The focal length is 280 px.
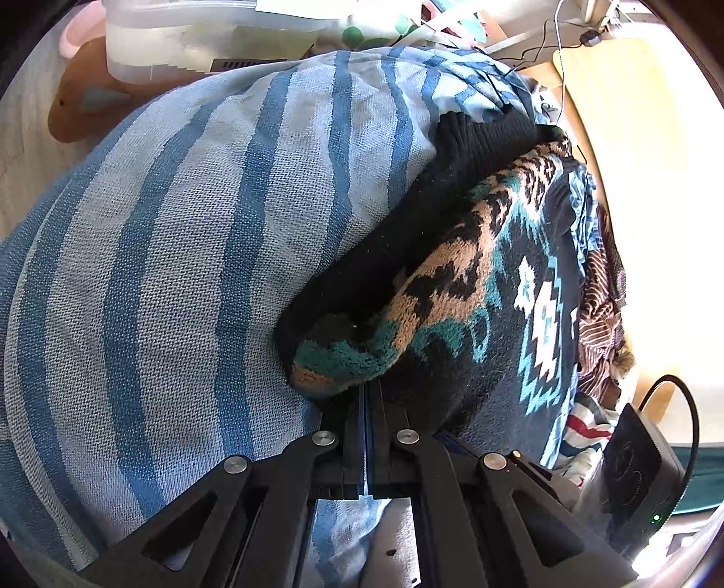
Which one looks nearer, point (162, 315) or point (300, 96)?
point (162, 315)

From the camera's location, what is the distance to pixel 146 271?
0.232 ft

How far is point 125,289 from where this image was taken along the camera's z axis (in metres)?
0.066

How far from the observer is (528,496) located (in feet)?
0.160

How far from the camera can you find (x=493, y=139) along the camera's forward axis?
179 millimetres

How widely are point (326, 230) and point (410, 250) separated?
0.039m

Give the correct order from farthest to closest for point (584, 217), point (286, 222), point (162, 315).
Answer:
point (584, 217)
point (286, 222)
point (162, 315)

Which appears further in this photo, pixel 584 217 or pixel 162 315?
pixel 584 217

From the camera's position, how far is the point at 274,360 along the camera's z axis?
0.321 ft

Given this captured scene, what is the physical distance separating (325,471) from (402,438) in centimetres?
2.5

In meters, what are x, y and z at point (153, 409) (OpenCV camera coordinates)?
(-0.069, 0.035, 0.068)

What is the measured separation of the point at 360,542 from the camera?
13.6 centimetres

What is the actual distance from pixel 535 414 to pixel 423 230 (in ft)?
0.976

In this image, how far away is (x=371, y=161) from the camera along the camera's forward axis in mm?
129

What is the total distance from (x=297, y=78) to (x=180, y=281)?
0.460 feet

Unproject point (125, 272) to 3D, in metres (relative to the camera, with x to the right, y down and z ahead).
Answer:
(-0.077, -0.010, 0.066)

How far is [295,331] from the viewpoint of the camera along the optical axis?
0.320ft

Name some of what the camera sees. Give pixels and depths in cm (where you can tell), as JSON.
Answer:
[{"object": "cable", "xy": [694, 428]}, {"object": "knit sweater", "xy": [475, 271]}, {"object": "wooden tabletop", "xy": [642, 180]}, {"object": "blue striped cloth", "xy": [180, 253], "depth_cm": 7.7}, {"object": "clear plastic bin", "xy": [190, 40]}]
